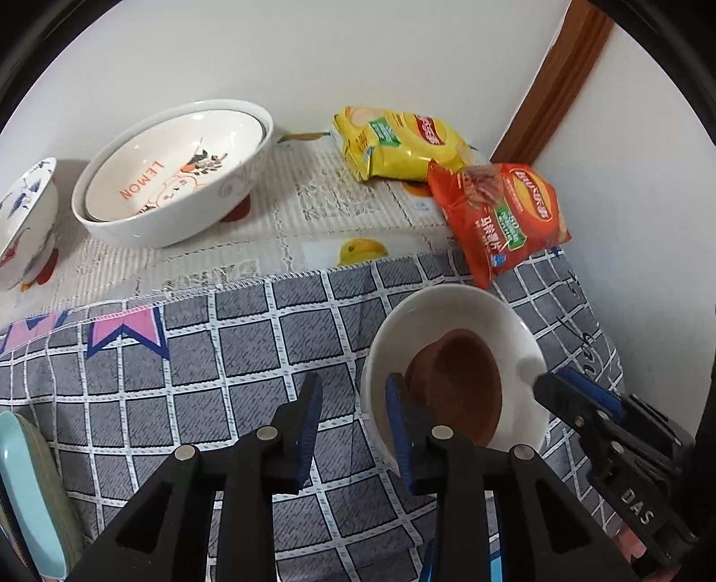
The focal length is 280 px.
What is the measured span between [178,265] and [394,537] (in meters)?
0.24

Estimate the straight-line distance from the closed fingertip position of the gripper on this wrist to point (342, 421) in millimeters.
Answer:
49

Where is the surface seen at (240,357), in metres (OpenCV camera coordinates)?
(-0.074, 0.030, 0.168)

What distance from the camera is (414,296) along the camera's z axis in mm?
145

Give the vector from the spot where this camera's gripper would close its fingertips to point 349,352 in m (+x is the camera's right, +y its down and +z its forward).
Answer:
(-0.003, -0.007, 0.054)

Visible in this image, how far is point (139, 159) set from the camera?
0.639 feet

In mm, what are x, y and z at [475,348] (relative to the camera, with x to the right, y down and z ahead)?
(71, 22, 148)

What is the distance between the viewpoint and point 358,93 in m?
0.28

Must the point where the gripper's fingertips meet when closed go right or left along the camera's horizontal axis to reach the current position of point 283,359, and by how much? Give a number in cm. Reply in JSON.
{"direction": "left", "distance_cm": 4.5}

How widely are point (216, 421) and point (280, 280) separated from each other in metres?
0.11

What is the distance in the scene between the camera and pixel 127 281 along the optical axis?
0.17 m

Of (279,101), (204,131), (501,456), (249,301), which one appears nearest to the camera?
(501,456)

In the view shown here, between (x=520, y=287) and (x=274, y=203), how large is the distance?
26.1cm

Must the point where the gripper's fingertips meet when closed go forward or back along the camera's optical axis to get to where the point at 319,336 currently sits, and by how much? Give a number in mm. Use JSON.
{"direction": "forward", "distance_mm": 53}

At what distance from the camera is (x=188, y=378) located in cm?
15.5

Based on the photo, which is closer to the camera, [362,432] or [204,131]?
[362,432]

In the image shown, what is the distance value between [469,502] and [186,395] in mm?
170

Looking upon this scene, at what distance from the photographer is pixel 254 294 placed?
0.19m

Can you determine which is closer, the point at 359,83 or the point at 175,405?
the point at 175,405

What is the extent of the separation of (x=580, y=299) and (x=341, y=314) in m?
0.31

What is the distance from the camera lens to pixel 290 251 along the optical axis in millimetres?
205

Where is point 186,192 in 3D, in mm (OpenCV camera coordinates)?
(-158, -112, 208)

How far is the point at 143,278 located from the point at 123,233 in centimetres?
4.7

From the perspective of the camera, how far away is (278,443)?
70 millimetres

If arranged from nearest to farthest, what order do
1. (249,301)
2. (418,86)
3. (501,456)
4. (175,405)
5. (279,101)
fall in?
(501,456) → (175,405) → (249,301) → (279,101) → (418,86)

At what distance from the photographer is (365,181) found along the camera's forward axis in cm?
27.2

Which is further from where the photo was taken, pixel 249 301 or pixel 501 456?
pixel 249 301
